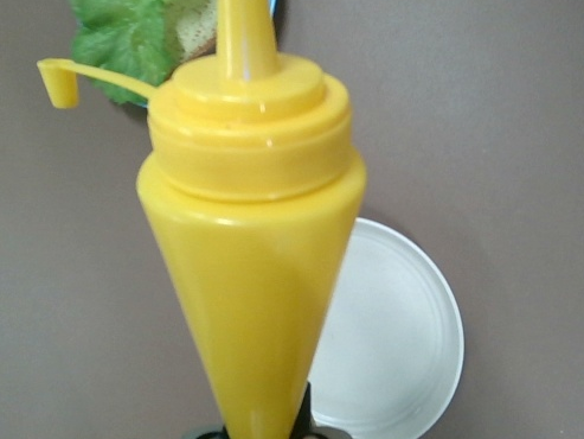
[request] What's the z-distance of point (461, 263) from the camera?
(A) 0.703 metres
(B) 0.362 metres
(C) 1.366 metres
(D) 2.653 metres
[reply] B
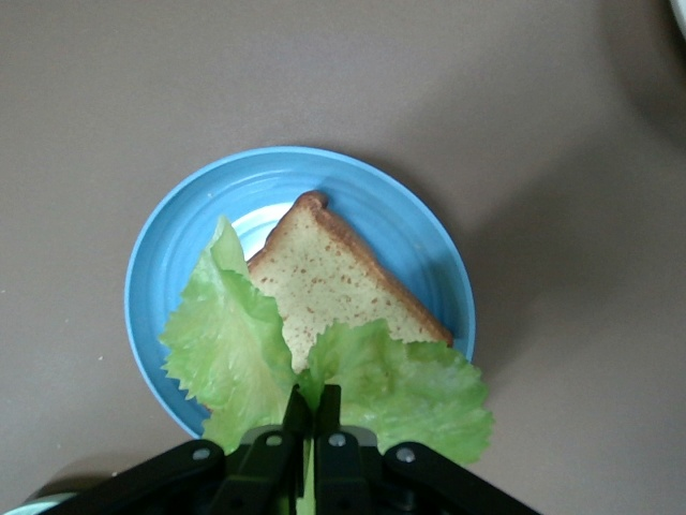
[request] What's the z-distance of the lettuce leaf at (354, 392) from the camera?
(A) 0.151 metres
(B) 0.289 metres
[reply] A
